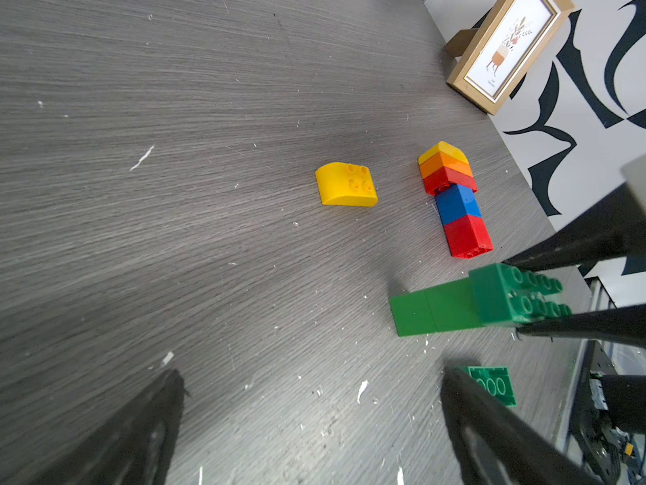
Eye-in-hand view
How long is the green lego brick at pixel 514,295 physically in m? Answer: 0.056 meters
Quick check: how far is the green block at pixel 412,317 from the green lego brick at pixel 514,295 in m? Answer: 0.078 meters
